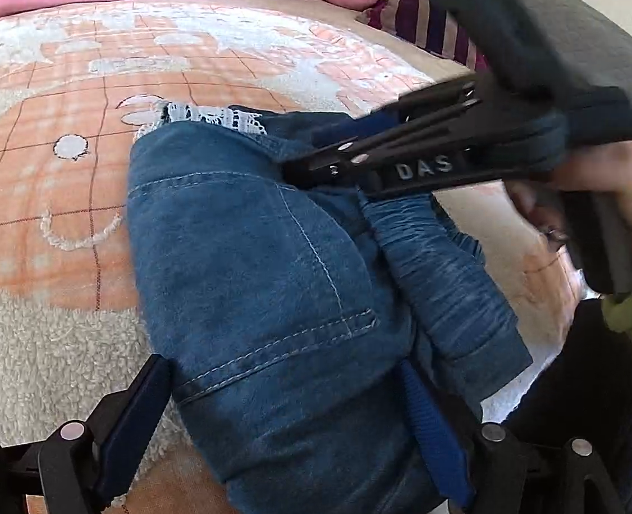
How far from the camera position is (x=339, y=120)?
0.255 meters

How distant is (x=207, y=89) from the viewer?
27.0cm

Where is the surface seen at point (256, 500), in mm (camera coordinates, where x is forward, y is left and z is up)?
(81, 16, -70)

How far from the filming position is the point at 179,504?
92 mm

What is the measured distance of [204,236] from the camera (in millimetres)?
124

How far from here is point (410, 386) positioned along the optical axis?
0.340 feet

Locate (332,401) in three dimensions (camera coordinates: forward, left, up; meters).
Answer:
(0.094, -0.005, -0.042)

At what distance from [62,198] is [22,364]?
9.5 cm

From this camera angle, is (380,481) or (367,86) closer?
(380,481)

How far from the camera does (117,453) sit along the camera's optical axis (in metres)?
0.063

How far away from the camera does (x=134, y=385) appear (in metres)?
0.084

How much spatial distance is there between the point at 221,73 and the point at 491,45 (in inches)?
11.06

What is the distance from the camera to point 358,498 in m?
0.083

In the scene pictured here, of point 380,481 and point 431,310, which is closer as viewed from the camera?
point 380,481

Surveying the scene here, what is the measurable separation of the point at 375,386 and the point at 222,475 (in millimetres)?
55

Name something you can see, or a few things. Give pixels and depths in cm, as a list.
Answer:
- orange-and-cream fleece blanket (6, 217): 12.6 cm
- jeans (281, 307): 10.6 cm

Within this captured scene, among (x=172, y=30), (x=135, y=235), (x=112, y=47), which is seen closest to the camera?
(x=135, y=235)

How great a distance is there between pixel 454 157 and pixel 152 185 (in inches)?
4.90
